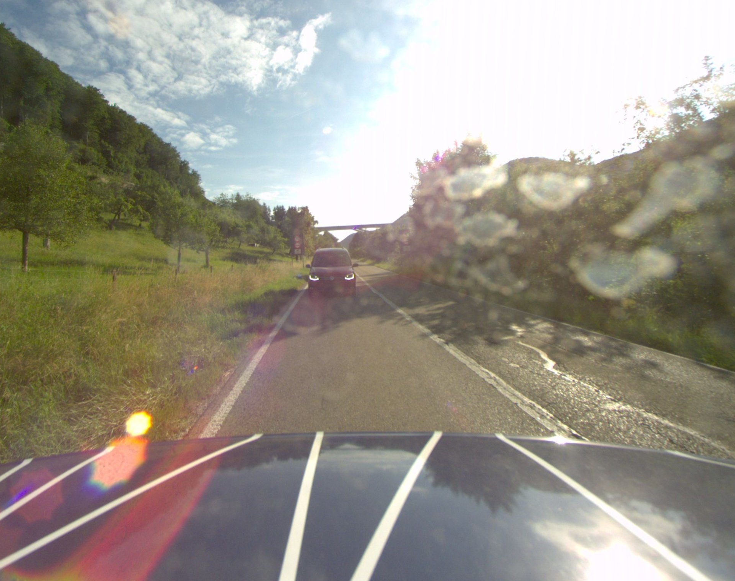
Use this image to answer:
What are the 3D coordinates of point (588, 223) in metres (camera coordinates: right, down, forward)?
(7.82, -2.50, 13.66)

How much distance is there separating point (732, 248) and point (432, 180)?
49.5ft

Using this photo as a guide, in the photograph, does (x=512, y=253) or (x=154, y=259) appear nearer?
(x=512, y=253)

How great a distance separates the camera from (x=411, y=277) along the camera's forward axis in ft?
72.6

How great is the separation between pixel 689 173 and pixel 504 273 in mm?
5864

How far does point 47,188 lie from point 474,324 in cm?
1372

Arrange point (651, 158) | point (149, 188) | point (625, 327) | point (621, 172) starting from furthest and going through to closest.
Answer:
point (149, 188)
point (621, 172)
point (651, 158)
point (625, 327)

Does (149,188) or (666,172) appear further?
(149,188)

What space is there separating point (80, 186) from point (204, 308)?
867cm

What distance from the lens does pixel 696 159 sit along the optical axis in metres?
10.6

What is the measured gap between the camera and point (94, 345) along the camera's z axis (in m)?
4.37

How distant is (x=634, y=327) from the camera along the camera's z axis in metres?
7.53

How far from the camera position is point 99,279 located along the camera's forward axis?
12577 millimetres

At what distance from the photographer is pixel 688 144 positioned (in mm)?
10600

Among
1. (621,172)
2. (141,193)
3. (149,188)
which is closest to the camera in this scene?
(621,172)

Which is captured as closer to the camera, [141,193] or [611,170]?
[611,170]

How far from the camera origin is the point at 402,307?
35.8ft

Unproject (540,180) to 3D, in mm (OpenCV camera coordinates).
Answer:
(7041, -4630, 15270)

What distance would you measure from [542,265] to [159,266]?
22.3 meters

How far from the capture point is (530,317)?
30.6 feet

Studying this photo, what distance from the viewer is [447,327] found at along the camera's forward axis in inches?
316

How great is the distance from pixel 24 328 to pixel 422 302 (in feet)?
32.4

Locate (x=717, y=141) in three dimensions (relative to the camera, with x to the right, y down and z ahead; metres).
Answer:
(9.14, -4.00, 10.31)
